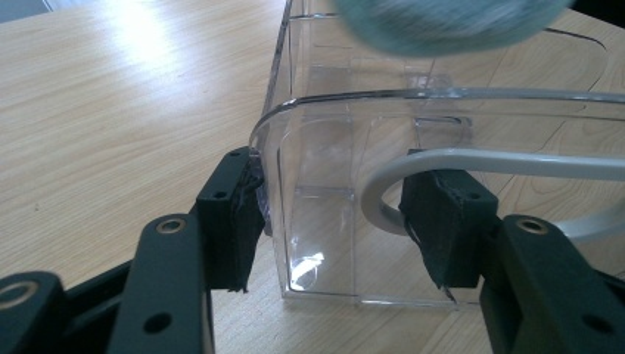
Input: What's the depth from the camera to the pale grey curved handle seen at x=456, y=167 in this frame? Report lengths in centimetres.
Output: 9.1 cm
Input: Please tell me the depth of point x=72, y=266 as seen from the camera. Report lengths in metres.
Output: 0.192 m
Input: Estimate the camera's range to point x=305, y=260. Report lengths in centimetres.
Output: 19.7 cm
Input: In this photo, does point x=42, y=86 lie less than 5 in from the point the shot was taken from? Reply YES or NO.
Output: NO
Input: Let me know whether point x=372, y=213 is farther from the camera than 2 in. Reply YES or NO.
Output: YES
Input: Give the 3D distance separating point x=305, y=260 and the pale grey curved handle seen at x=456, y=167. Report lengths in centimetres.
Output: 12.7 cm
